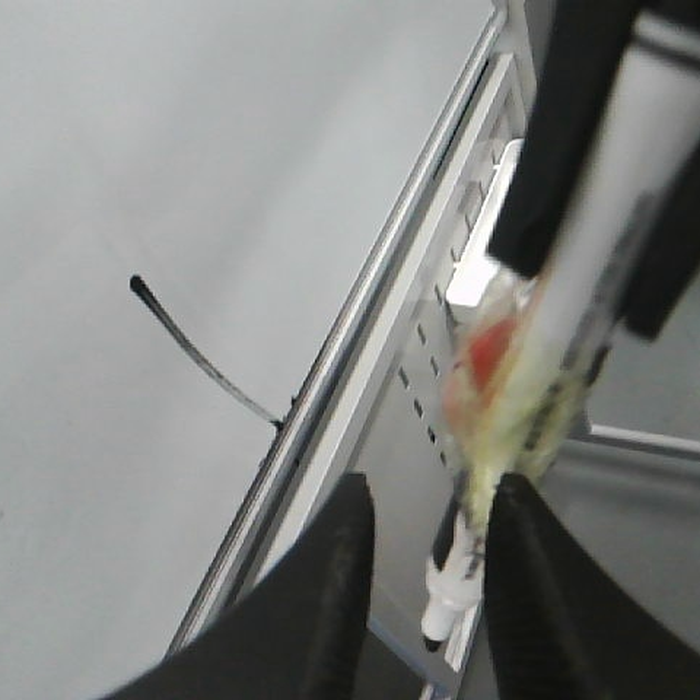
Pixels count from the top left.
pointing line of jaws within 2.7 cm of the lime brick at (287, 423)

This photo doesn't show any lime brick.

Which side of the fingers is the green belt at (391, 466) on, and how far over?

I can't see the green belt here.

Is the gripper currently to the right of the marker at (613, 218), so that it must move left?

no

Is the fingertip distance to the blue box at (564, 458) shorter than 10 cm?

I can't find the blue box in this picture.

